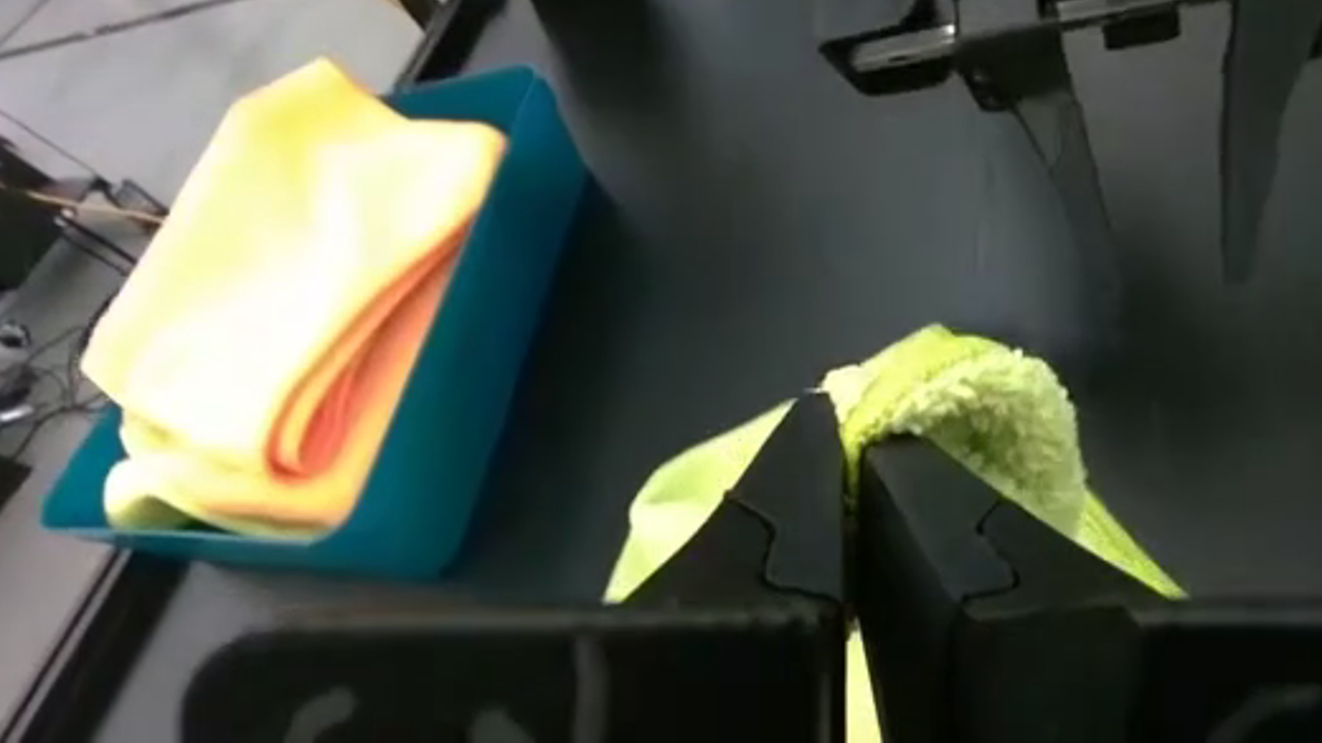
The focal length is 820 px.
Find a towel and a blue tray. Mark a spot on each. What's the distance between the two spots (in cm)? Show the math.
Towel: pixel (260, 335), depth: about 33.3 cm
Blue tray: pixel (399, 536), depth: about 30.8 cm
Offset across the image: about 10.1 cm
Depth offset = 33.3 - 30.8 = 2.5 cm
Total distance = sqrt(offset across the image^2 + depth offset^2) = sqrt(10.1^2 + 2.5^2) = 10.4 cm
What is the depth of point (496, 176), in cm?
37.2
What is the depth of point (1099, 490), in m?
0.269
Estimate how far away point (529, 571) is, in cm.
32.8
